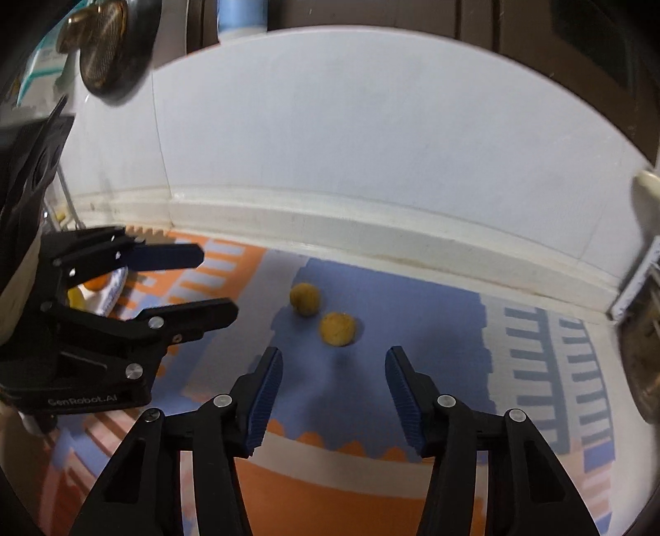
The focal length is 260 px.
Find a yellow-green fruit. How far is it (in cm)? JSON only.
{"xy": [303, 296], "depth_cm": 20.6}
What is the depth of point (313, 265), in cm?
26.2
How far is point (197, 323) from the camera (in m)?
0.110
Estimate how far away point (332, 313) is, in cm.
19.2
